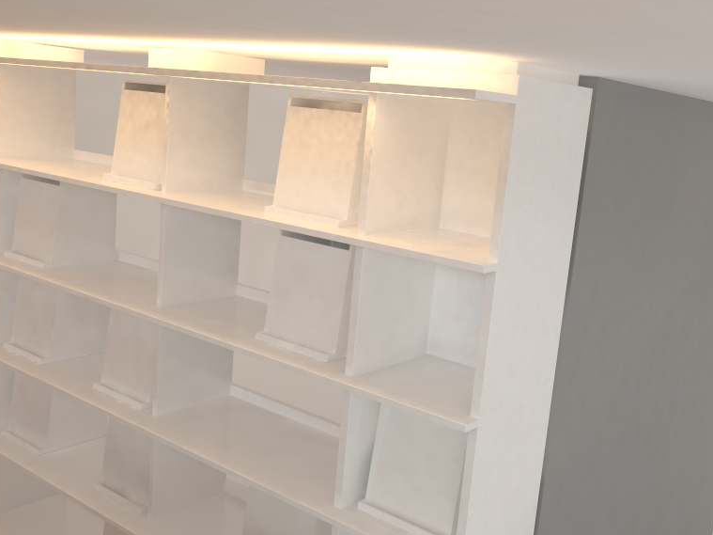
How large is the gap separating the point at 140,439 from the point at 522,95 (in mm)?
1644

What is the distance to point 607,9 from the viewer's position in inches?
32.1

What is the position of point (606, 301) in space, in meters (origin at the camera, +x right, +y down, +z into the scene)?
(0.65, 0.09, 2.14)

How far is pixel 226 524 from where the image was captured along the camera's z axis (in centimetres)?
253

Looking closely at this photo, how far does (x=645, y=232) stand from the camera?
2.28m

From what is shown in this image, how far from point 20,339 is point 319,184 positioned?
1504 mm

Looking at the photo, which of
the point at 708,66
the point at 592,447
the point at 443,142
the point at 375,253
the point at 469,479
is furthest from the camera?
the point at 592,447

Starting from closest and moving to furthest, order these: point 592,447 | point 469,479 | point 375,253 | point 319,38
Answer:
point 319,38 < point 469,479 < point 375,253 < point 592,447

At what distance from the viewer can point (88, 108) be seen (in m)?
5.57

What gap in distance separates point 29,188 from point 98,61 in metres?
1.87

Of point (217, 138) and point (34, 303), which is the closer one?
point (217, 138)

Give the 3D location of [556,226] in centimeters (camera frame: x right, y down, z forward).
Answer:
(44, -9, 183)

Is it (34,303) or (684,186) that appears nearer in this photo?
(684,186)

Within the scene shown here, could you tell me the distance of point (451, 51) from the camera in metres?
1.52

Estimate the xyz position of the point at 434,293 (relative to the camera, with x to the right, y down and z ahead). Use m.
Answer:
(0.20, 0.07, 2.12)

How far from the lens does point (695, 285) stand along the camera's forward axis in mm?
2742

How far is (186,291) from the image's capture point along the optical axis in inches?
96.8

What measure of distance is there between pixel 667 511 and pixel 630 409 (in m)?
0.77

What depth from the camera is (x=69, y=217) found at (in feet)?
9.19

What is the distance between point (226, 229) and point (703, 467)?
6.99 feet

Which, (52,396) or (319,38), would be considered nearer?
(319,38)

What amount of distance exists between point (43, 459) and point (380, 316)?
5.03 ft

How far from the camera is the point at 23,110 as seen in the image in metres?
2.92
